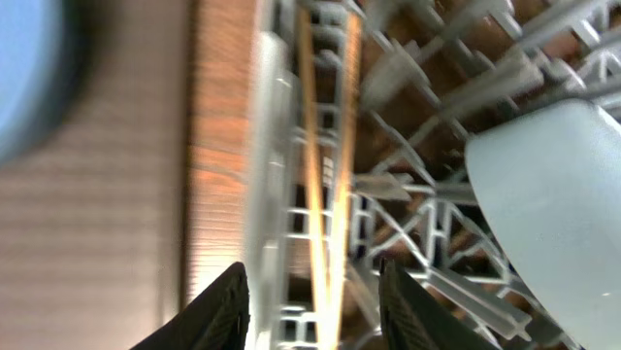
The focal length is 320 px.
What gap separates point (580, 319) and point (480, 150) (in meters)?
0.074

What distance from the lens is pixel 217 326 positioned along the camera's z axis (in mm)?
69

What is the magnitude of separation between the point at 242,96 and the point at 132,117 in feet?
0.251

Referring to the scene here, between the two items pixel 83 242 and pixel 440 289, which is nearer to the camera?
pixel 440 289

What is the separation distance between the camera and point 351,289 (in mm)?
213

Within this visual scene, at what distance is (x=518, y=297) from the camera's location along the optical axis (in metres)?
0.213

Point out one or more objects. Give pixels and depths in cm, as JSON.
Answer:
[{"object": "wooden chopsticks", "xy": [340, 202], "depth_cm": 19.9}]

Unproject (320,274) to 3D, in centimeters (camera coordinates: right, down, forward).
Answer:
(0.8, 6.5, 20.2)

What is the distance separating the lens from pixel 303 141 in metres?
0.206

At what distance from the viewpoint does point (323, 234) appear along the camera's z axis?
20.2cm

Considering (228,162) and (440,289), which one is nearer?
(440,289)

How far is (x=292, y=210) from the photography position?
20.1cm

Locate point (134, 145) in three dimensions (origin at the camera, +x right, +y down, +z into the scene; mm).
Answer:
(-119, -19, 215)

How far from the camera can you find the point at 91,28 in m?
0.218

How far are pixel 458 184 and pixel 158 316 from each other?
0.209 metres

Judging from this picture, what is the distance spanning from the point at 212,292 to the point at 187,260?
15.1 centimetres

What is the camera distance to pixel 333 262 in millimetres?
199
